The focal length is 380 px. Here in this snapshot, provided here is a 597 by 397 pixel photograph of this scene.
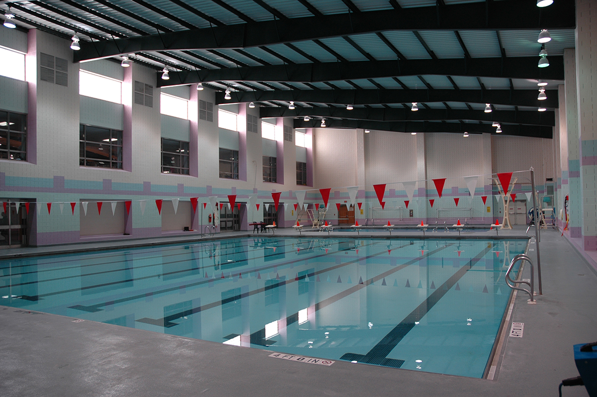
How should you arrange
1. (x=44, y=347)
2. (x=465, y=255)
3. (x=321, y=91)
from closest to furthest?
(x=44, y=347) → (x=465, y=255) → (x=321, y=91)

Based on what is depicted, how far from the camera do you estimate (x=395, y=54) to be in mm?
11977

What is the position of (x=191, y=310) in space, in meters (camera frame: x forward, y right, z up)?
(5.75, -1.60, -1.68)

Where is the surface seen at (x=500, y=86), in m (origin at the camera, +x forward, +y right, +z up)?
(14.12, 7.42, 4.11)

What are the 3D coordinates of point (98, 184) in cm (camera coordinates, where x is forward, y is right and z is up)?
(1561, -815, 58)

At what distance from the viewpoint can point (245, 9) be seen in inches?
399

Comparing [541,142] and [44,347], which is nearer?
[44,347]

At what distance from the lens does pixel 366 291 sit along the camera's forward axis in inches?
270

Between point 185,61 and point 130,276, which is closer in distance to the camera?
point 130,276

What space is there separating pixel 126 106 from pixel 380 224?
17263 millimetres

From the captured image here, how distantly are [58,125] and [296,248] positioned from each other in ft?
32.8

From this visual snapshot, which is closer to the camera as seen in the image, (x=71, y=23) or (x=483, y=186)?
(x=71, y=23)

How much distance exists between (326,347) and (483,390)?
6.03 ft

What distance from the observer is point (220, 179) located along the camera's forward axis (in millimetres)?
21266

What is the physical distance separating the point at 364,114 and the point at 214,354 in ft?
57.3

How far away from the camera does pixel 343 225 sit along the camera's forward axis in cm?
2809

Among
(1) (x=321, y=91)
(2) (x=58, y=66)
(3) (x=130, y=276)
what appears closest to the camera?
(3) (x=130, y=276)

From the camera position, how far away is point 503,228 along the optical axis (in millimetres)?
20094

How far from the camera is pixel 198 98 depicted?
790 inches

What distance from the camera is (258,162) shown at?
2391 cm

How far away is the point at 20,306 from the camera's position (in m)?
6.10

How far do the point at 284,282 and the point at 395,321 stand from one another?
3.32 meters

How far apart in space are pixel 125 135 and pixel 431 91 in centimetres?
1307
